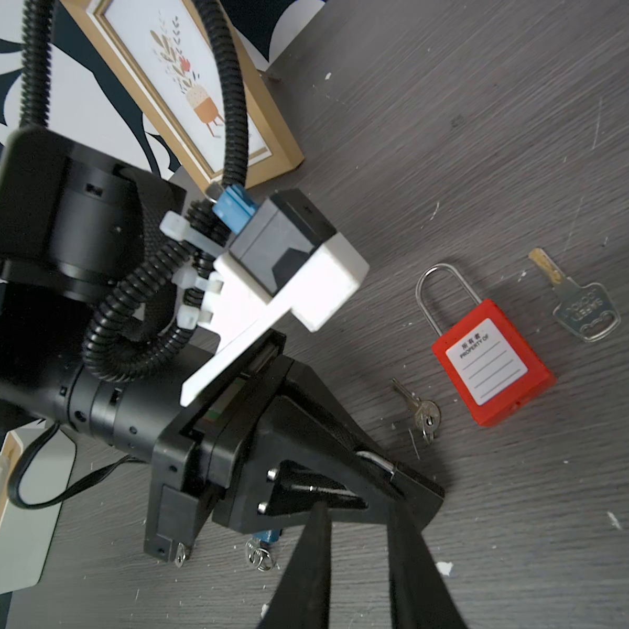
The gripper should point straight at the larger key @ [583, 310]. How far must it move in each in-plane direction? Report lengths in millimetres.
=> right by 106 millimeters; up by 17 millimeters
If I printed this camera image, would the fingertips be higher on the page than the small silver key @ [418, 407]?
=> no
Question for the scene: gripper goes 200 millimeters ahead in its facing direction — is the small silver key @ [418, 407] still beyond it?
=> no
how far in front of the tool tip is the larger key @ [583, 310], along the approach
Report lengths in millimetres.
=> 85 millimeters
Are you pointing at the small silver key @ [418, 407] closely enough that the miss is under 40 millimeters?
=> no
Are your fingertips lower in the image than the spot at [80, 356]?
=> yes
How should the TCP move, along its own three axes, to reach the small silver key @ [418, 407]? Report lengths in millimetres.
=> right by 35 millimeters; down by 47 millimeters; forward by 97 millimeters
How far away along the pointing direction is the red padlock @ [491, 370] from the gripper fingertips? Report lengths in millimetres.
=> 74 millimeters
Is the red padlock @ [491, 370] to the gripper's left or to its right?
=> right
